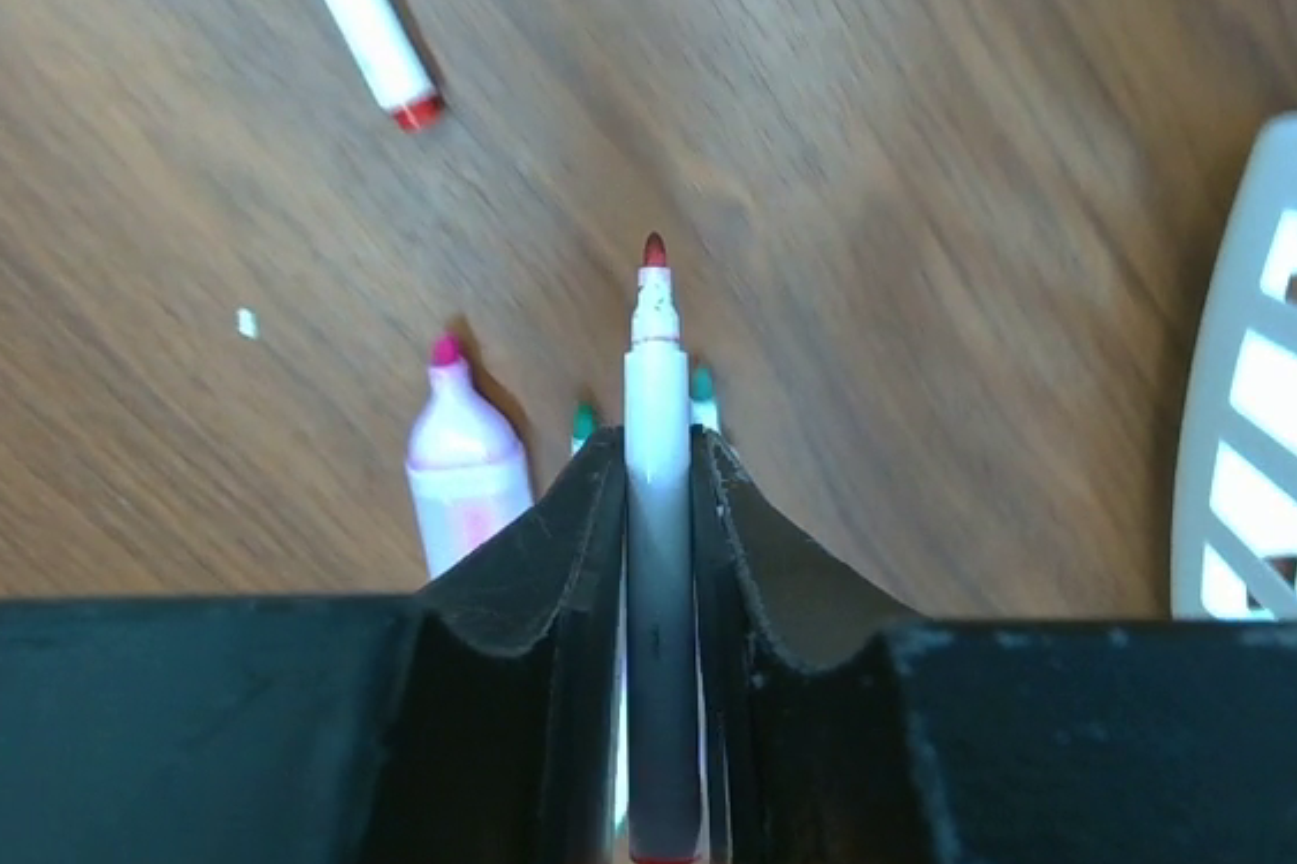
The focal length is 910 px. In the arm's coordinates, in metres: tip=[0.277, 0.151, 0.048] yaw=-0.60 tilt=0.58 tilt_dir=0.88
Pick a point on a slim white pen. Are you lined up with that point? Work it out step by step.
Slim white pen: pixel (660, 535)
Going straight down, the gripper lands at: (657, 445)
Offset right in the picture ≈ -0.001 m
Offset up in the picture ≈ 0.001 m
Picture right, in the arm's axes = (cos(yaw), sin(yaw)) = (cos(-0.60), sin(-0.60)) = (0.825, -0.565)
Picture up, in the arm's axes = (-sin(yaw), cos(yaw)) = (0.565, 0.825)
Move = offset right · picture right + offset up · picture up = -0.001 · (0.825, -0.565) + 0.001 · (0.565, 0.825) = (0.000, 0.001) m
Goal = tip + move = (0.277, 0.151) + (0.000, 0.001) = (0.277, 0.152) m
Length of the move = √(0.000² + 0.001²) = 0.001 m
Lined up (within 0.02 m)? 0.001 < 0.02, so yes
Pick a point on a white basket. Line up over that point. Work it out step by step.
White basket: pixel (1279, 484)
Going straight down, the gripper lands at: (657, 445)
Offset right in the picture ≈ 0.102 m
Offset up in the picture ≈ -0.006 m
Picture right, in the arm's axes = (cos(yaw), sin(yaw)) = (cos(-0.60), sin(-0.60)) = (0.825, -0.565)
Picture up, in the arm's axes = (-sin(yaw), cos(yaw)) = (0.565, 0.825)
Move = offset right · picture right + offset up · picture up = 0.102 · (0.825, -0.565) + (-0.006) · (0.565, 0.825) = (0.081, -0.063) m
Goal = tip + move = (0.277, 0.151) + (0.081, -0.063) = (0.358, 0.088) m
Length of the move = √(0.081² + (-0.063)²) = 0.103 m
Lined up before moving (within 0.02 m)? 0.103 ≥ 0.02, so no
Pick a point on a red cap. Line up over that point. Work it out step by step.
Red cap: pixel (420, 114)
Going straight down, the gripper lands at: (657, 445)
Offset right in the picture ≈ -0.040 m
Offset up in the picture ≈ 0.051 m
Picture right, in the arm's axes = (cos(yaw), sin(yaw)) = (cos(-0.60), sin(-0.60)) = (0.825, -0.565)
Picture up, in the arm's axes = (-sin(yaw), cos(yaw)) = (0.565, 0.825)
Move = offset right · picture right + offset up · picture up = -0.040 · (0.825, -0.565) + 0.051 · (0.565, 0.825) = (-0.004, 0.065) m
Goal = tip + move = (0.277, 0.151) + (-0.004, 0.065) = (0.273, 0.216) m
Length of the move = √((-0.004)² + 0.065²) = 0.065 m
Lined up before moving (within 0.02 m)? 0.065 ≥ 0.02, so no
